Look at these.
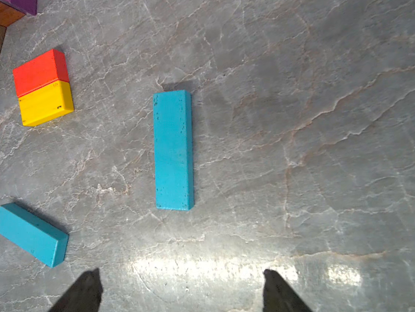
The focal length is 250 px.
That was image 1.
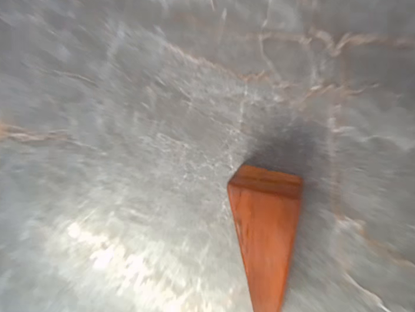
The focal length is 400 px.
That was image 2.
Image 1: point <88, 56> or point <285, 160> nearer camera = Point <285, 160>
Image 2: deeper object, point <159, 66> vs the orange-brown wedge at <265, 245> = Point <159, 66>
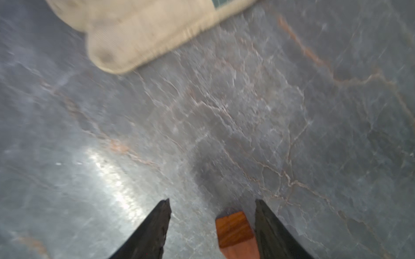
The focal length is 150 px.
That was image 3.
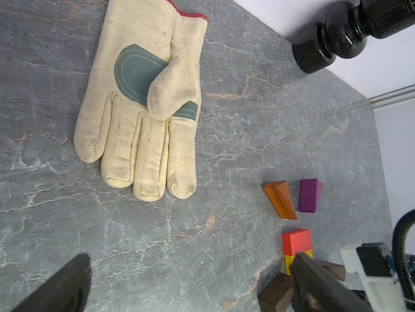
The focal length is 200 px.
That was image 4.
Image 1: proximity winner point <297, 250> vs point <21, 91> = Point <297, 250>
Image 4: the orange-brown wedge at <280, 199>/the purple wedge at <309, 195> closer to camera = The orange-brown wedge
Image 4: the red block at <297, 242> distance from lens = 0.357 meters
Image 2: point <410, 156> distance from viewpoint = 0.144 meters
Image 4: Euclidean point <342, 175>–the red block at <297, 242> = 0.260 meters
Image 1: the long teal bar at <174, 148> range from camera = 0.201 meters
